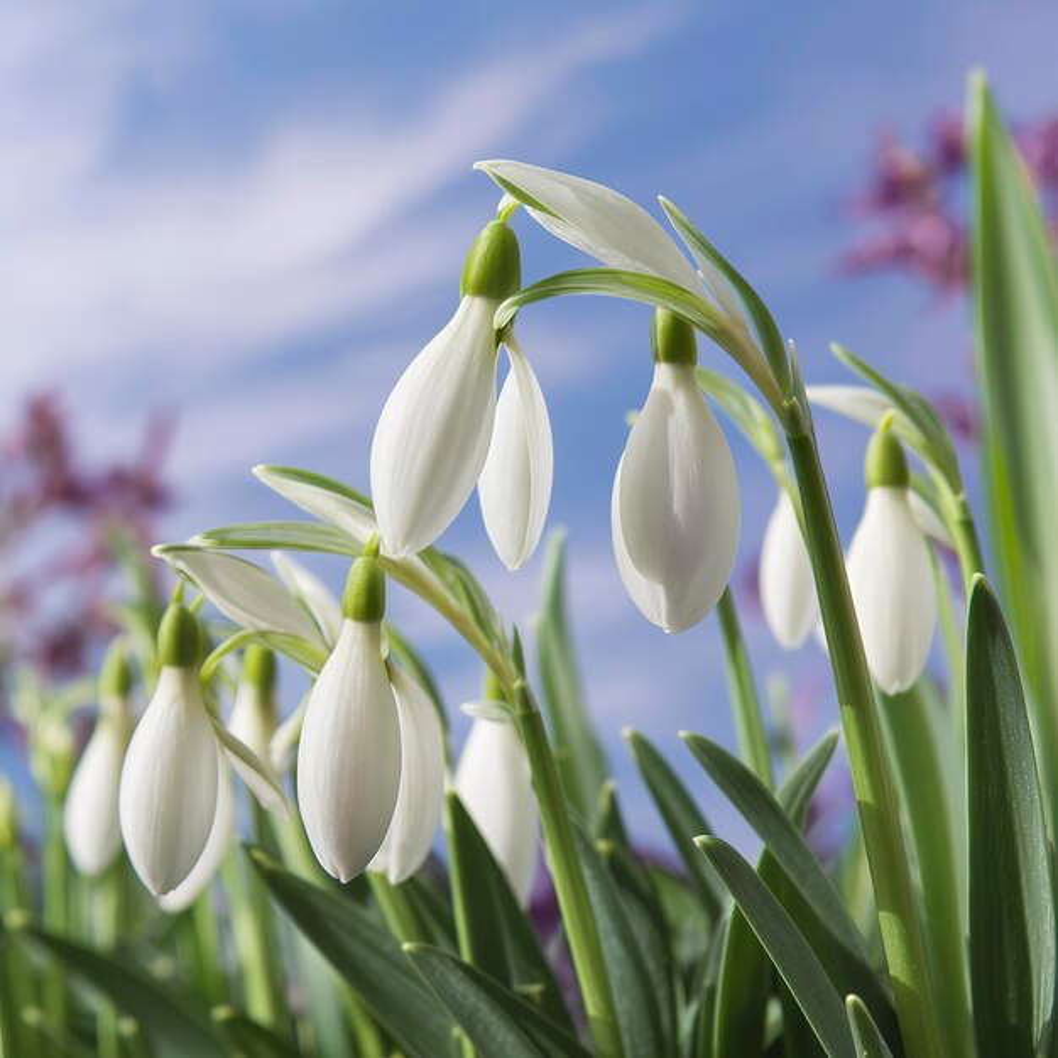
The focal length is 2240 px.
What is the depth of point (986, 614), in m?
0.203
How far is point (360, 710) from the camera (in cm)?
19.8
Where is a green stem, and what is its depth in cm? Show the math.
Pixel: (568, 879)
Opposite edges: (521, 683), (612, 1055)
Apparent size = sqrt((612 - 521)^2 + (1055 - 683)^2) = 383 px
Actual size ≈ 3.7 cm
Distance = focal length * actual size / apparent size = 2240 * 3.7 / 383 = 21.6 cm
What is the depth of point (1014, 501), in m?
0.268
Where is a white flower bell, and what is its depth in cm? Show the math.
Pixel: (445, 408)
Opposite edges: (394, 553), (506, 225)
Apparent size = sqrt((506 - 394)^2 + (553 - 225)^2) = 347 px
Actual size ≈ 2.9 cm
Distance = focal length * actual size / apparent size = 2240 * 2.9 / 347 = 18.7 cm
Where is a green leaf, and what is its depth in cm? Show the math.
Pixel: (1006, 847)
Opposite edges: (982, 577), (1019, 1053)
Apparent size = sqrt((1019 - 982)^2 + (1053 - 577)^2) = 477 px
Actual size ≈ 4.5 cm
Distance = focal length * actual size / apparent size = 2240 * 4.5 / 477 = 21.1 cm
